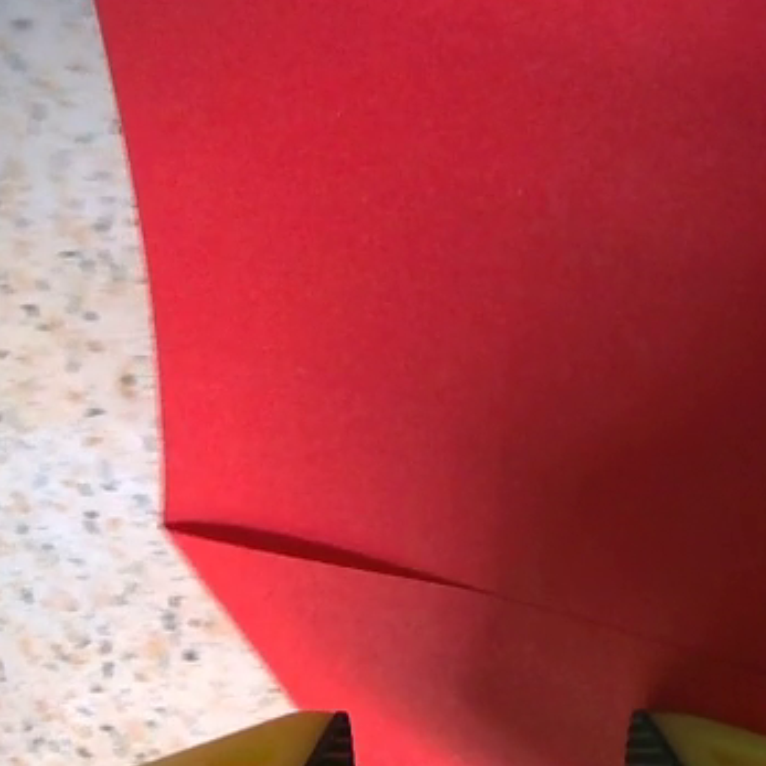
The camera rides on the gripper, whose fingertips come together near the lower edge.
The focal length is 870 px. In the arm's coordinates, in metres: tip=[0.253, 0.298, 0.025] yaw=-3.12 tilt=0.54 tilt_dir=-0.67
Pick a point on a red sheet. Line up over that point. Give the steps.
Red sheet: at (466, 151)
Going straight down, the gripper lands at: (538, 704)
Error right in the image ≈ -0.008 m
Error up in the image ≈ 0.066 m
Image right, in the arm's axes = (cos(yaw), sin(yaw)) = (cos(-3.12), sin(-3.12)) = (-1.000, -0.022)
Image up, in the arm's axes = (-sin(yaw), cos(yaw)) = (0.022, -1.000)
Move = error right * image right + error up * image up = -0.008 * (-1.000, -0.022) + 0.066 * (0.022, -1.000) = (0.009, -0.066) m
New position = tip + move = (0.253, 0.298) + (0.009, -0.066) = (0.262, 0.232) m
Length of the move = sqrt(0.009^2 + (-0.066)^2) = 0.067 m
Lined up already (within 0.02 m)? 0.067 >= 0.02, so no
